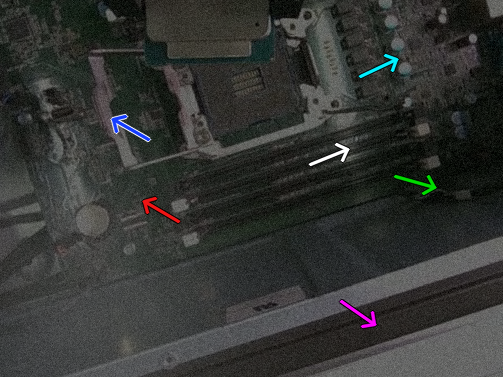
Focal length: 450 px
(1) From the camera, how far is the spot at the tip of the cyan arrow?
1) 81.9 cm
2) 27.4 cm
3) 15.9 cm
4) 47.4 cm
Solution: 2) 27.4 cm
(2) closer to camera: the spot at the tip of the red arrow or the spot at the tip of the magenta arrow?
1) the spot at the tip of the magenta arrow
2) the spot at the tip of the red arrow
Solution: 1) the spot at the tip of the magenta arrow
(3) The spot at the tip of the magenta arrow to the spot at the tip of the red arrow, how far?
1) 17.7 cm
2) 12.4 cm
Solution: 1) 17.7 cm
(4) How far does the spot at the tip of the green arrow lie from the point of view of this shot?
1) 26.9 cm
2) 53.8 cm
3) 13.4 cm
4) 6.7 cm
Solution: 1) 26.9 cm
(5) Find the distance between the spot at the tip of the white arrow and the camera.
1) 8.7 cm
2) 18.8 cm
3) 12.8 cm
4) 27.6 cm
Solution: 4) 27.6 cm
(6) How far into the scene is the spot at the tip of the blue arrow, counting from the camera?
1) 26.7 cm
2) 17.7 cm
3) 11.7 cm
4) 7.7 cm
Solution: 1) 26.7 cm
